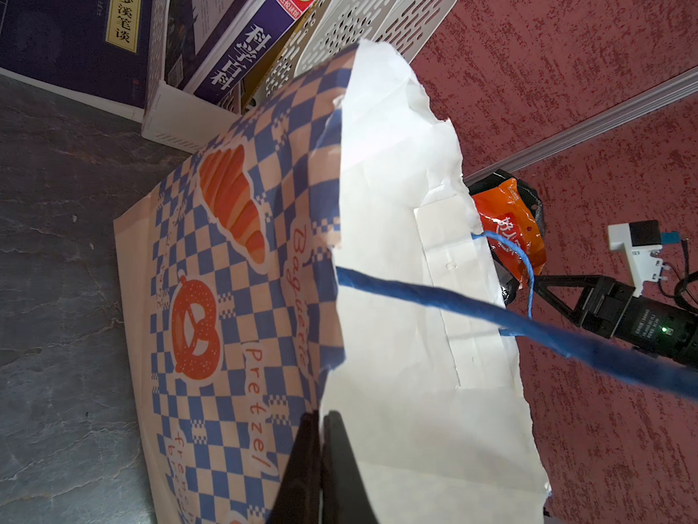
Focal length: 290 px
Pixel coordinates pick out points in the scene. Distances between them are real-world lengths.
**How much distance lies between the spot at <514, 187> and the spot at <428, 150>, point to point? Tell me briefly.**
roughly 36.2 centimeters

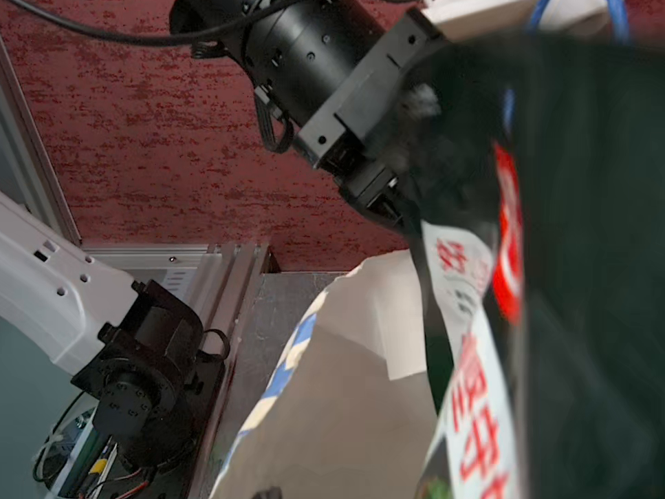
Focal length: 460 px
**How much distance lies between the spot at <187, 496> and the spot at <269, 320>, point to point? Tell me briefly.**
roughly 20.7 centimeters

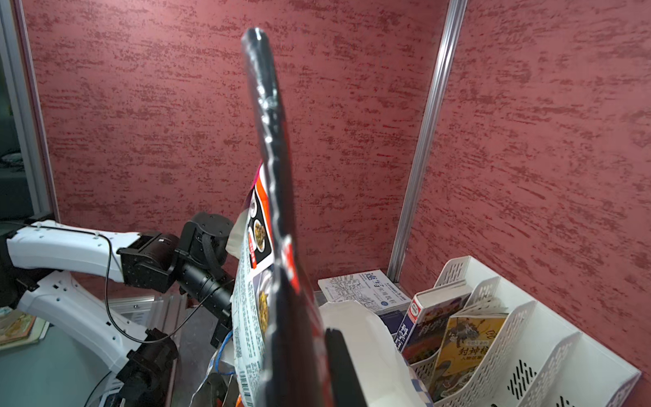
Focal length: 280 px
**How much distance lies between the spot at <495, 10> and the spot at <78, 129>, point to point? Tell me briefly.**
roughly 102.9 centimeters

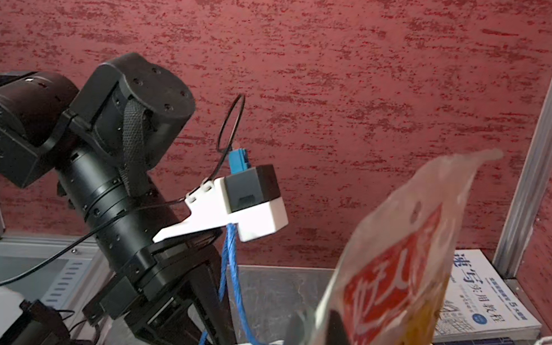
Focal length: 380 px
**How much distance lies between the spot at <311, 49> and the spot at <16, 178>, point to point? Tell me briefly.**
roughly 43.4 centimeters

